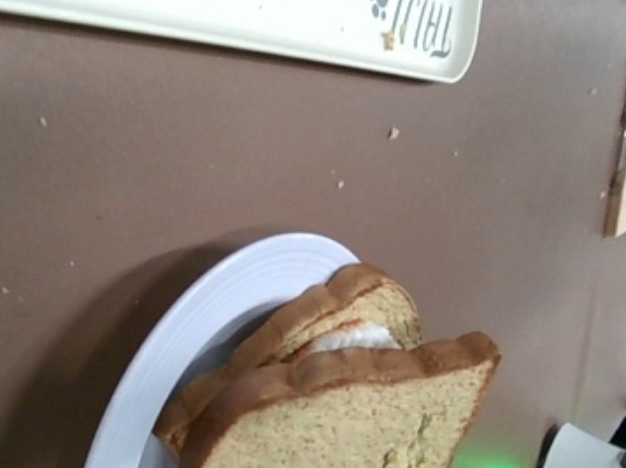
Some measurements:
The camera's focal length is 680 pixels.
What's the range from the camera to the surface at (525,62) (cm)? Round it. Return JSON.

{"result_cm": 58}

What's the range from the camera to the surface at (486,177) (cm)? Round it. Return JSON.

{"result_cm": 56}

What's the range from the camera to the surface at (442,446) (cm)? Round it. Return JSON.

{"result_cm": 32}

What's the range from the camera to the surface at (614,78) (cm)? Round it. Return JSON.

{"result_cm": 83}

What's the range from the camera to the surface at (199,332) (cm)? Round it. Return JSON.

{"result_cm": 26}

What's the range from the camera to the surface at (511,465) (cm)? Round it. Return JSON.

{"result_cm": 77}

